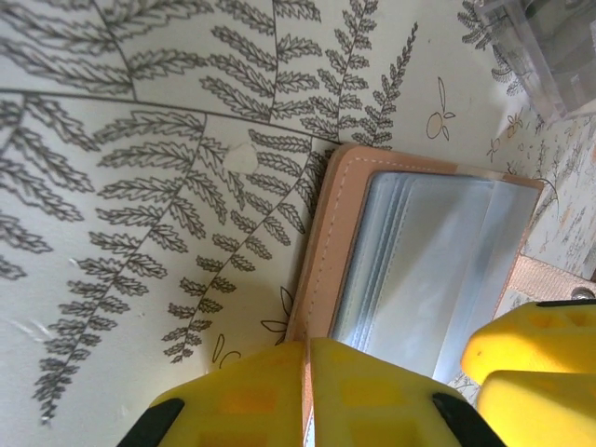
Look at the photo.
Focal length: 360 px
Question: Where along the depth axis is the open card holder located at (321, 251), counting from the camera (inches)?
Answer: 3.4 in.

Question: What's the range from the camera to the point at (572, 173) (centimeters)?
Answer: 24.9 cm.

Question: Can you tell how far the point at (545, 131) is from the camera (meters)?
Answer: 0.181 m.

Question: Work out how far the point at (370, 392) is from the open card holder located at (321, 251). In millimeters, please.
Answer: 31 mm.

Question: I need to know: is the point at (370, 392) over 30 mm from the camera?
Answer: Yes.

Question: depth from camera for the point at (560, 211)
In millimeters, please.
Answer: 261 mm.

